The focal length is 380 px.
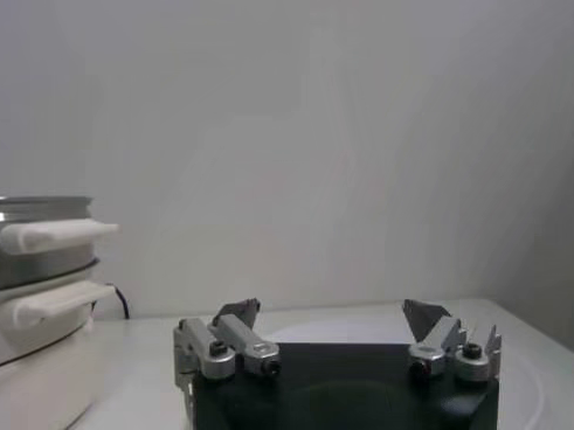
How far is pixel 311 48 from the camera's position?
678 millimetres

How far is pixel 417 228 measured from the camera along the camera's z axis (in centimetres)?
69.0

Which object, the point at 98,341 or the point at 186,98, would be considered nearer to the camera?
the point at 98,341

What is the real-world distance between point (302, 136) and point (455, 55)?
1.014 feet

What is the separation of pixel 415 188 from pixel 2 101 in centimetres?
77.5

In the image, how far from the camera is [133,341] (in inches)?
24.00

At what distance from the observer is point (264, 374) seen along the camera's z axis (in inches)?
5.58

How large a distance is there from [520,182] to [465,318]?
0.932ft

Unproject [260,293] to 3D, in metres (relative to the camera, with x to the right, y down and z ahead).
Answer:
(-0.049, 0.147, 0.718)

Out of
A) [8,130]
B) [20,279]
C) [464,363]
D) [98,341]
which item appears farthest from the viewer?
[8,130]

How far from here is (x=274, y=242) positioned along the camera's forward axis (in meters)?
0.709

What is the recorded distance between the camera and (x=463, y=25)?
25.83 inches

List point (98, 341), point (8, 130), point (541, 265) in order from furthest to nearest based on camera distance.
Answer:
point (8, 130), point (541, 265), point (98, 341)

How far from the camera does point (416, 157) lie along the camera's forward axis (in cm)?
68.1

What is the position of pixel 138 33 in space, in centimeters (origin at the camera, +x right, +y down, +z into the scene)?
(-26.4, -32.5, 70.2)

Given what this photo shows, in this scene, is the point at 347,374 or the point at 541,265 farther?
the point at 541,265

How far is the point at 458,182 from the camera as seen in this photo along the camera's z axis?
2.230ft

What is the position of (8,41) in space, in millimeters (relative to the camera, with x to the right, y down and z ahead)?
(-503, -314, 729)

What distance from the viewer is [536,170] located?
66.9 centimetres

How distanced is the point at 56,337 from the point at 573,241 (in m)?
0.813

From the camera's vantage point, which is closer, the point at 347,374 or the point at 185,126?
the point at 347,374

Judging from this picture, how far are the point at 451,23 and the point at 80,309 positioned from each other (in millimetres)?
711

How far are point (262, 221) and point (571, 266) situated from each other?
586 mm
